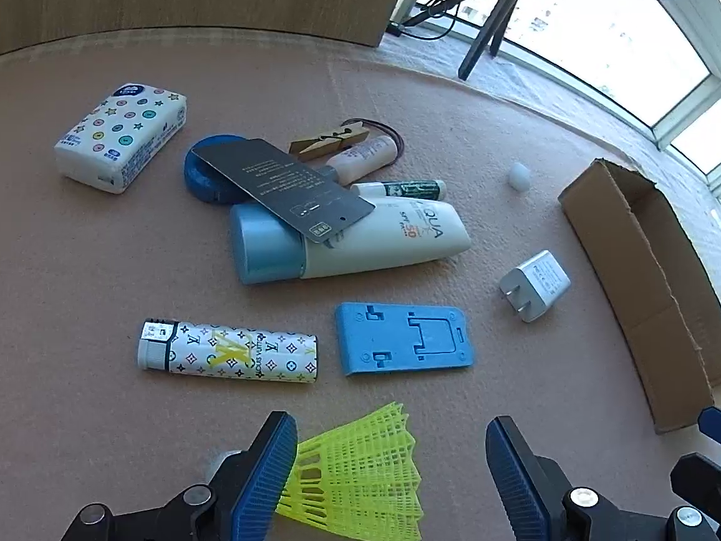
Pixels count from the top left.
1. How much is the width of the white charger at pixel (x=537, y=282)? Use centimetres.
The real-world width of the white charger at pixel (x=537, y=282) is close to 3.3 cm.
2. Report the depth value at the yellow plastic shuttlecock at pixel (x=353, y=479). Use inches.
The yellow plastic shuttlecock at pixel (x=353, y=479) lies at roughly 5.2 in from the camera.
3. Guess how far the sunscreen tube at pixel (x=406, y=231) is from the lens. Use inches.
From the lens, the sunscreen tube at pixel (x=406, y=231) is about 8.1 in away.
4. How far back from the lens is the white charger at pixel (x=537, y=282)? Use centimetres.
Seen from the camera, the white charger at pixel (x=537, y=282) lies at a depth of 24.0 cm.
